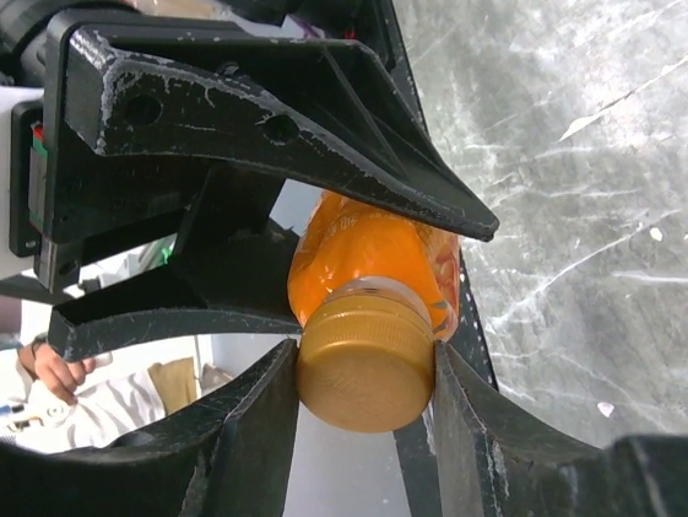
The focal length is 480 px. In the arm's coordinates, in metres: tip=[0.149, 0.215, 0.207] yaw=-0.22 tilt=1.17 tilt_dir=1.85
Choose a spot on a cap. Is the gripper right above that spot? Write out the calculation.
Cap: pixel (367, 344)
Spot straight below the gripper: (630, 341)
Gap right in the picture: about 0.018 m (measured parallel to the ground, though from here the point appears left of the landing spot)
Gap up in the picture: about 0.003 m
Picture right, in the arm's axes = (cos(yaw), sin(yaw)) = (cos(-0.22), sin(-0.22)) = (0.976, -0.218)
Picture up, in the arm's axes = (-sin(yaw), cos(yaw)) = (0.218, 0.976)
Move = gap right * picture right + gap up * picture up = 0.018 * (0.976, -0.218) + 0.003 * (0.218, 0.976) = (0.018, -0.001) m
New position = tip + move = (0.149, 0.215) + (0.018, -0.001) = (0.167, 0.214) m
Length of the move = sqrt(0.018^2 + (-0.001)^2) = 0.018 m
Lined up (within 0.02 m)? 0.018 < 0.02, so yes
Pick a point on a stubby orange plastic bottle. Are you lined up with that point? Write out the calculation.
Stubby orange plastic bottle: pixel (372, 285)
Spot straight below the gripper: (630, 341)
Gap right in the picture: about 0.009 m (measured parallel to the ground, though from here the point appears left of the landing spot)
Gap up in the picture: about 0.020 m
Picture right, in the arm's axes = (cos(yaw), sin(yaw)) = (cos(-0.22), sin(-0.22)) = (0.976, -0.218)
Picture up, in the arm's axes = (-sin(yaw), cos(yaw)) = (0.218, 0.976)
Move = gap right * picture right + gap up * picture up = 0.009 * (0.976, -0.218) + 0.020 * (0.218, 0.976) = (0.013, 0.018) m
New position = tip + move = (0.149, 0.215) + (0.013, 0.018) = (0.162, 0.233) m
Length of the move = sqrt(0.013^2 + 0.018^2) = 0.022 m
Lined up (within 0.02 m)? 0.022 >= 0.02, so no
